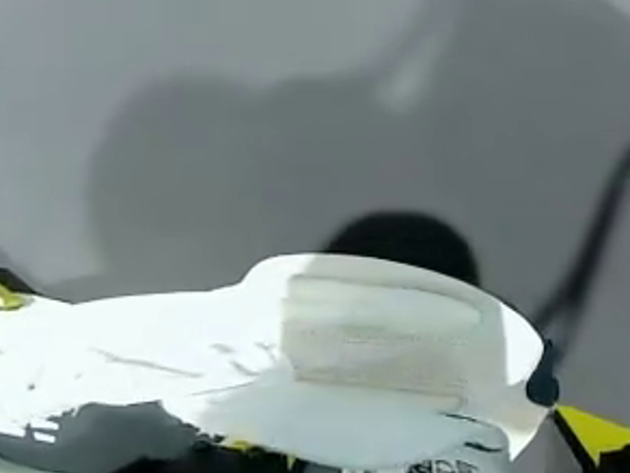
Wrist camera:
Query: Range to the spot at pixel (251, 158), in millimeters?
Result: It's about 198 millimetres away.
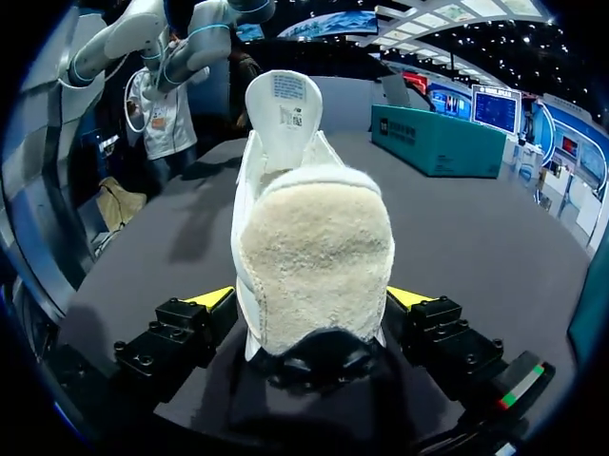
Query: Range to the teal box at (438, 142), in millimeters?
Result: It's about 335 millimetres away.
